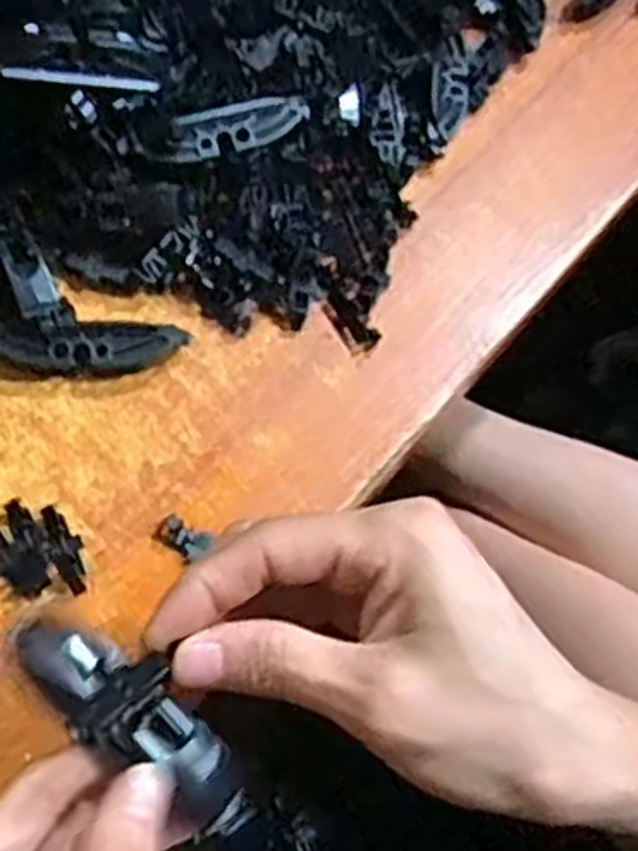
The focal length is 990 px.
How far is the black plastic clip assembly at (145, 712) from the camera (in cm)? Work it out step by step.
Endpoints: (48, 613), (222, 834)
Real span ~ 7.5 cm
Span in the image = sqrt((222 - 48)**2 + (834 - 613)**2) = 281 px
Distance = focal length * real span / span in the image = 990 * 7.5 / 281 = 26.4 cm
